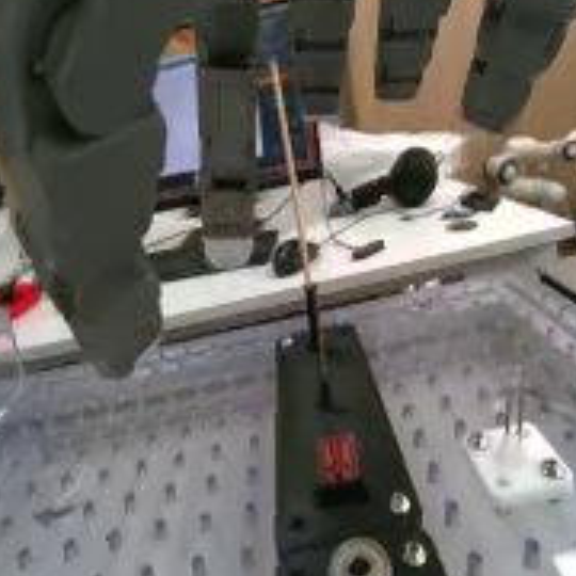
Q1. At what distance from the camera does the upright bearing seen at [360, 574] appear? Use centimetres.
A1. Approx. 17.0 centimetres.

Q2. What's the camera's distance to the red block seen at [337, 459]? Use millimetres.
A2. Approx. 220 millimetres.

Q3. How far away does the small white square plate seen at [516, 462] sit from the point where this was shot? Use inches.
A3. Approx. 8.4 inches.

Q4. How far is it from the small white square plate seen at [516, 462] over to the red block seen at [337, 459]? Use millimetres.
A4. Approx. 87 millimetres.

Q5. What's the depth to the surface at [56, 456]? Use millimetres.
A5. Approx. 311 millimetres.

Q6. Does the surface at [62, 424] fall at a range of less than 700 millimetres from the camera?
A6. Yes.

